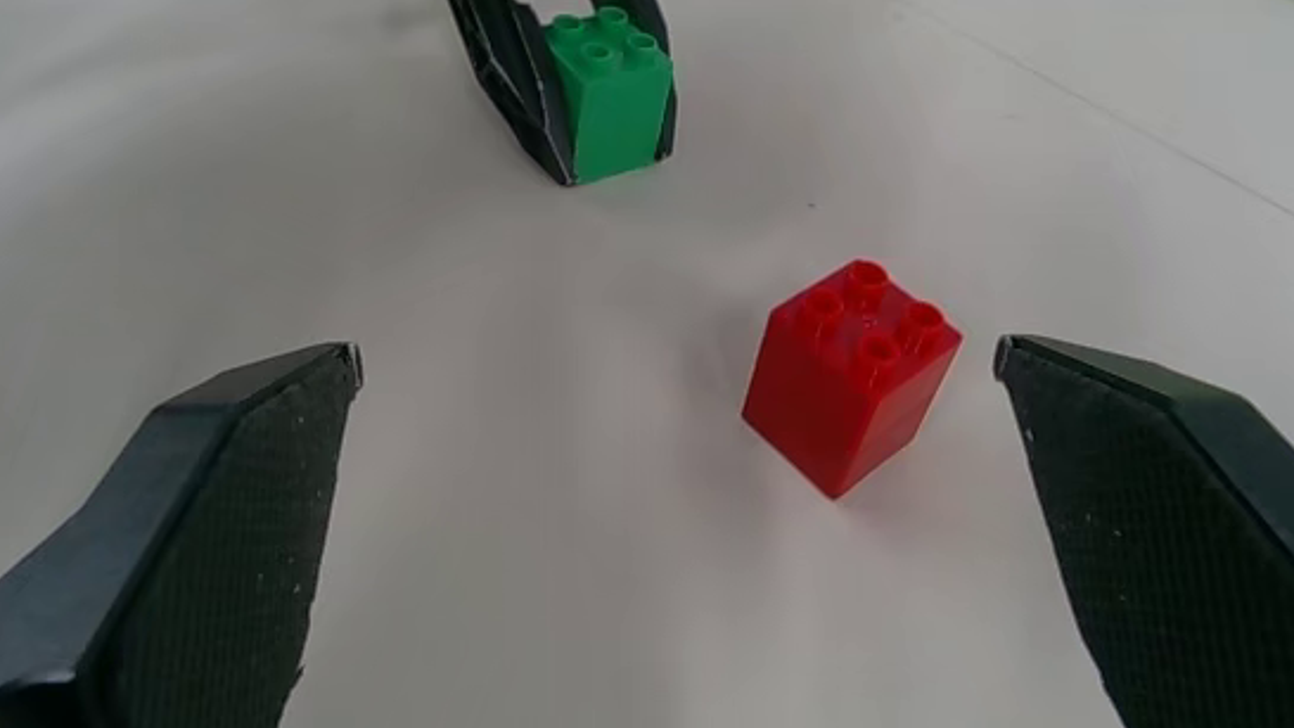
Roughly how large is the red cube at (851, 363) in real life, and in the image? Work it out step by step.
True size: about 4.8 cm
Edge pixels: (776, 447), (913, 296)
Size in the image = sqrt((913 - 776)^2 + (447 - 296)^2) = 204 px
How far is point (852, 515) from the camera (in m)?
0.213
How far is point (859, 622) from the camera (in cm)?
19.3
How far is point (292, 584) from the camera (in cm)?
8.2
